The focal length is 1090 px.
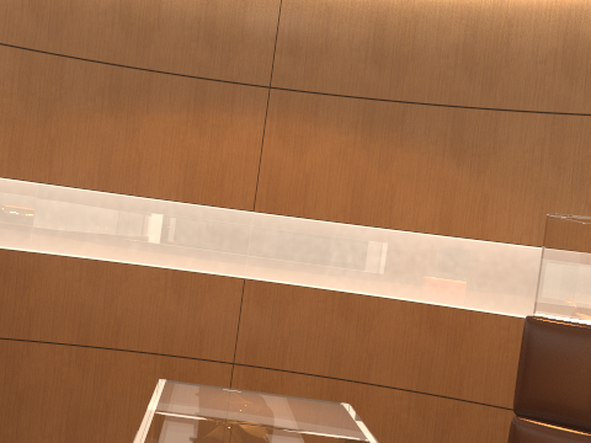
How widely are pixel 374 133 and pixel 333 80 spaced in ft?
1.32

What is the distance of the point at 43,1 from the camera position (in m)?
6.20

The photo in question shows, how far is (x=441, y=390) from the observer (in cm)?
633

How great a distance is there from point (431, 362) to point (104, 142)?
2.30 m

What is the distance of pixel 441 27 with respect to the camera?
21.2ft

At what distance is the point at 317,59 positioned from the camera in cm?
655

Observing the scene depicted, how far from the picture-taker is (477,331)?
6.28 meters

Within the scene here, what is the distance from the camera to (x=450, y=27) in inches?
254

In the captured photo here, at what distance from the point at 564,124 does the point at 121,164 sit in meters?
2.52

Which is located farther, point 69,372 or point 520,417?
point 69,372

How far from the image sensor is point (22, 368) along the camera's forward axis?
6.22 meters

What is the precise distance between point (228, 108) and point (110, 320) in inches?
56.8

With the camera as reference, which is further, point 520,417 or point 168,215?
point 168,215

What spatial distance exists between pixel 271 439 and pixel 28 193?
13.0 ft

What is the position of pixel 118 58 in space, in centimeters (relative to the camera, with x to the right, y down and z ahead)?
(-104, -96, 637)

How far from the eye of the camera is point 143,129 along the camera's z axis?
21.1 ft

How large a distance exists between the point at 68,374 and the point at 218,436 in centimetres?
396

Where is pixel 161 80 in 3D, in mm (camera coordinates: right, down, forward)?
(-792, -833, 6449)

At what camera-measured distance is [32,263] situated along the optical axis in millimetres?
6222

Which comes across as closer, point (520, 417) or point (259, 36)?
point (520, 417)

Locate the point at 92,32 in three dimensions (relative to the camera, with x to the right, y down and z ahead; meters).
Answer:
(-1.18, -1.10, 6.32)
